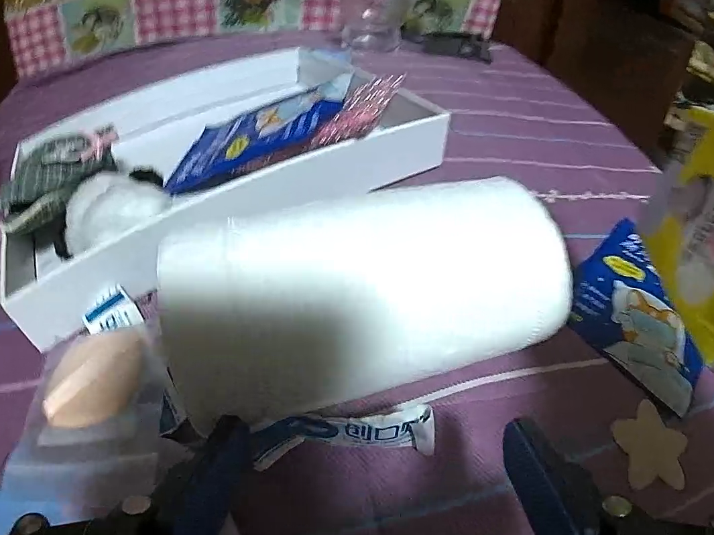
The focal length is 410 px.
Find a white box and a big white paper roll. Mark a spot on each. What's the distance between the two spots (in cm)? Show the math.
White box: at (47, 290), depth ≈ 13.6 cm
Big white paper roll: at (316, 306), depth ≈ 11.6 cm
Offset across the image ≈ 12.5 cm
Depth offset = 13.6 - 11.6 = 2.0 cm
Distance = sqrt(offset across the image^2 + depth offset^2) = sqrt(12.5^2 + 2.0^2) = 12.7 cm
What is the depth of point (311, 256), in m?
0.120
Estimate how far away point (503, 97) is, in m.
0.368
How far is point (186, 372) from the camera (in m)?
0.105
